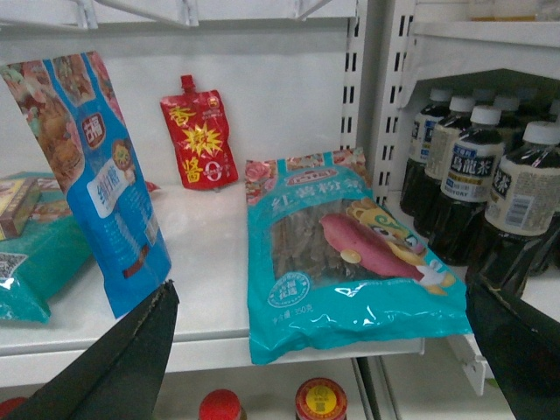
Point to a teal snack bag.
x=341, y=254

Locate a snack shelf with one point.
x=211, y=254

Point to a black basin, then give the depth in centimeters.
The camera can't see the black basin from here.

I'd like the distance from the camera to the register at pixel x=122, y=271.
I can't answer that: there isn't a register in the photo.

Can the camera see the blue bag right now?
yes

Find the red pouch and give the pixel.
x=199, y=144

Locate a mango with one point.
I can't tell, because I don't see any mango.

